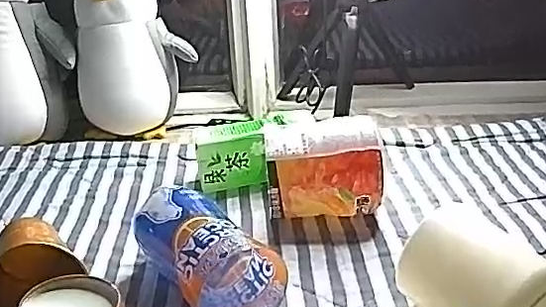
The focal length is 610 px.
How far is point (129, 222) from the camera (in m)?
0.562
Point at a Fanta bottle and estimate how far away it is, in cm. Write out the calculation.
Position in the image: (211, 275)
Edges: (180, 294), (237, 225)
Size in pixels = √((237 − 180)² + (294 − 225)²) = 89 px
Actual size ≈ 5.9 cm
Distance from the camera = focal length × actual size ÷ size in pixels = 610 × 5.9 ÷ 89 = 40.4 cm
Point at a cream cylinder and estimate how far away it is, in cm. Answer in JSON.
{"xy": [478, 278], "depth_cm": 32.8}
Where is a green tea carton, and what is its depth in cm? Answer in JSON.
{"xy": [230, 158], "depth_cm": 57.8}
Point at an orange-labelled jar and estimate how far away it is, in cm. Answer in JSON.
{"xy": [323, 178], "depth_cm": 49.3}
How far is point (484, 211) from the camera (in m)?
0.508
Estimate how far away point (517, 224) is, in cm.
47.6
